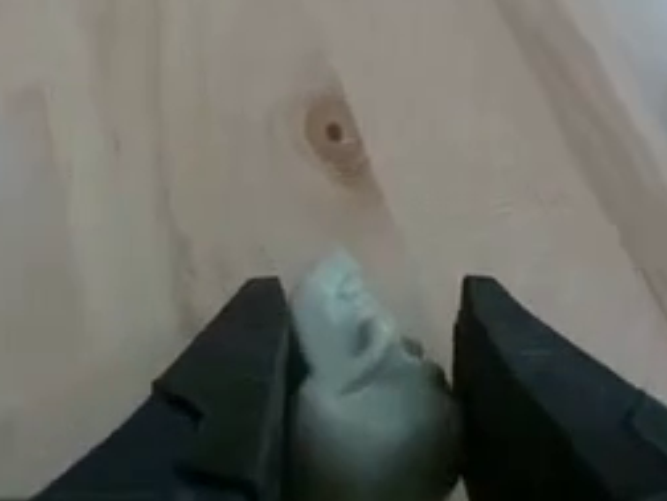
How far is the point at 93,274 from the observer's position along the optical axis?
116mm

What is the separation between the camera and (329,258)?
0.390ft

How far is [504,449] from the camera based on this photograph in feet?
0.293

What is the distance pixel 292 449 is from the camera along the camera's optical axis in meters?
0.094

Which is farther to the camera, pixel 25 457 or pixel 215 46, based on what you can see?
pixel 215 46

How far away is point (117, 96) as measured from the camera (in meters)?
0.130

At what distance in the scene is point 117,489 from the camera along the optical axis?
61 millimetres

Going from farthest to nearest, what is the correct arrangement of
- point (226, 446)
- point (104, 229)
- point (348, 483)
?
1. point (104, 229)
2. point (348, 483)
3. point (226, 446)

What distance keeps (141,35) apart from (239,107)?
0.069 feet

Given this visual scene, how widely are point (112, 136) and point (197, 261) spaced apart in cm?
2.4

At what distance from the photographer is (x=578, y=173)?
0.436ft

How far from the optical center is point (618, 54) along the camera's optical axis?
145mm

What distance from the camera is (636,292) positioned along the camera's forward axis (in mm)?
124

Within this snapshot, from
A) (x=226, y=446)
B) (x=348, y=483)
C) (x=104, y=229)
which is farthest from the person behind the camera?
(x=104, y=229)

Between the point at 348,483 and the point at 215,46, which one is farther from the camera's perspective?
the point at 215,46

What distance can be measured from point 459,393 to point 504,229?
3.3 cm

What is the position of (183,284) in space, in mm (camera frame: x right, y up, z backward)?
(-20, -4, -117)

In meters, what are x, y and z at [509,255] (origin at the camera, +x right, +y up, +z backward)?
(0.025, -0.001, -0.125)

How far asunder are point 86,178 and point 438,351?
0.055 meters

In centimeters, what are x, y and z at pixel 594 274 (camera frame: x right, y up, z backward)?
(3.7, -0.3, -12.5)
